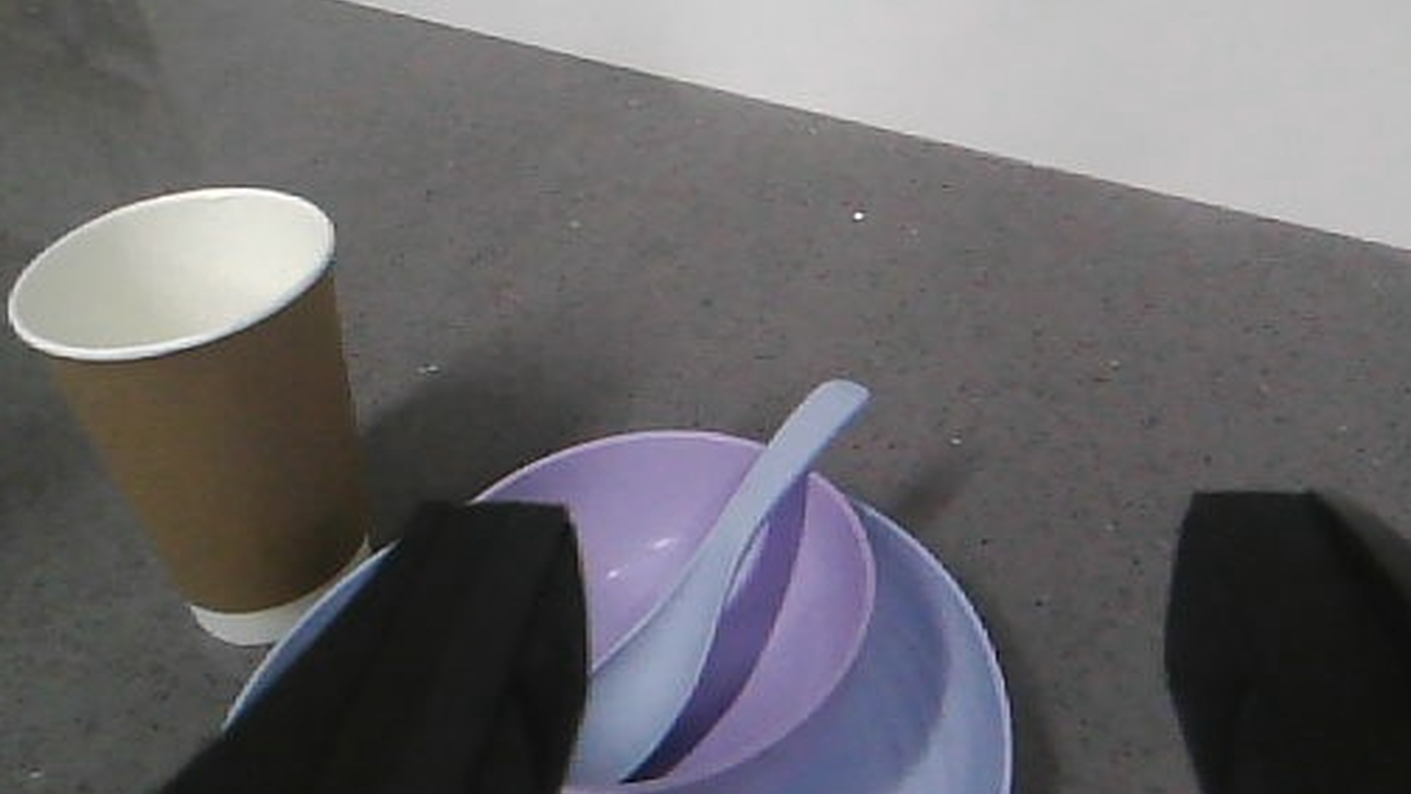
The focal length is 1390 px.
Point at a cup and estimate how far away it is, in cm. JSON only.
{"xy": [200, 399], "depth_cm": 39.9}
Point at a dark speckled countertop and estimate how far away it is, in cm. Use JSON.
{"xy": [1238, 354], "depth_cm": 58.5}
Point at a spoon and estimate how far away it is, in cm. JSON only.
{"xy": [719, 565], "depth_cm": 42.8}
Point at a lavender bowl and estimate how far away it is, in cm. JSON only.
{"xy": [809, 565], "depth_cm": 44.5}
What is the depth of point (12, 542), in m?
0.506
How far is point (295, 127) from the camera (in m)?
0.769
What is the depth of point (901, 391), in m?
0.567
